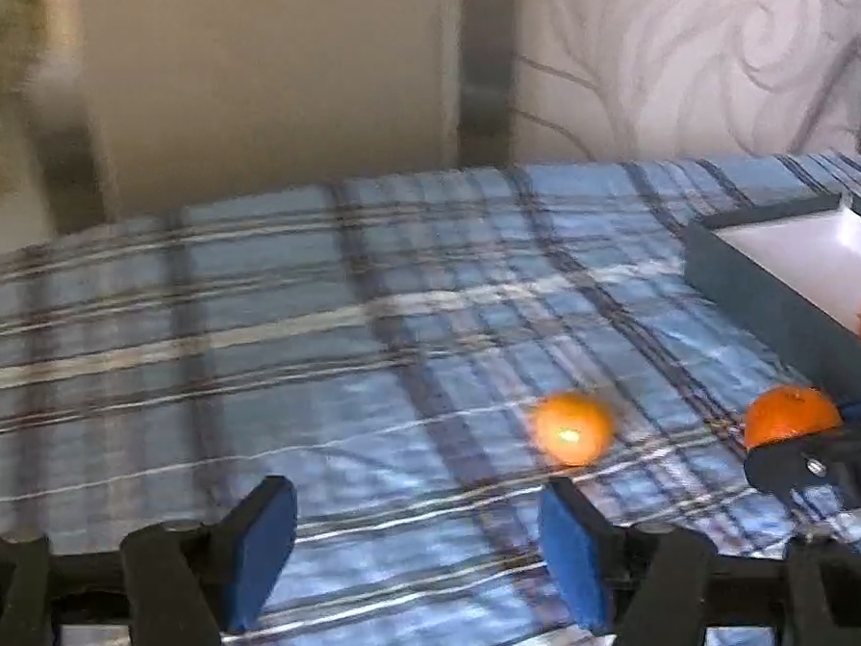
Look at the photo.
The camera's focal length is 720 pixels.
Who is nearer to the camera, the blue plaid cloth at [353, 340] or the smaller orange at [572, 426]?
The smaller orange.
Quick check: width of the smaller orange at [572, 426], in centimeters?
3.5cm.
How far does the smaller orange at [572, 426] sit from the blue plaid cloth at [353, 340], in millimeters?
133mm.
